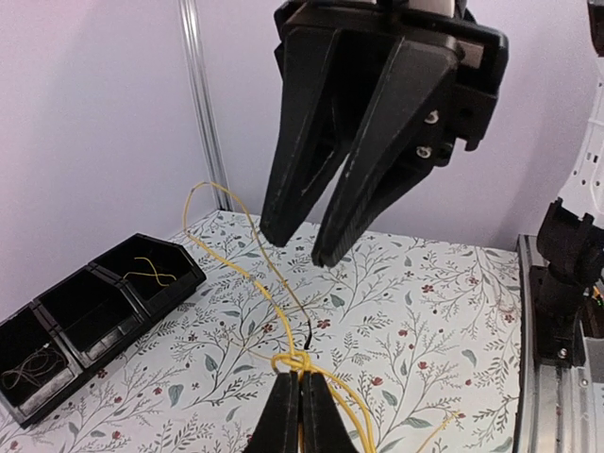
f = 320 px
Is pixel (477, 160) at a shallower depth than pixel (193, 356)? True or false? False
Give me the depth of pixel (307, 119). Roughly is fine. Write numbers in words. Ten centimetres
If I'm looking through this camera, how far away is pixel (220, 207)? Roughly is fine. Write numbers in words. Eighty-eight centimetres
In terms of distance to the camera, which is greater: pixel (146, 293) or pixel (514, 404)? Pixel (146, 293)
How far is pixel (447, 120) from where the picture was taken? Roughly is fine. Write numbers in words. Thirteen centimetres
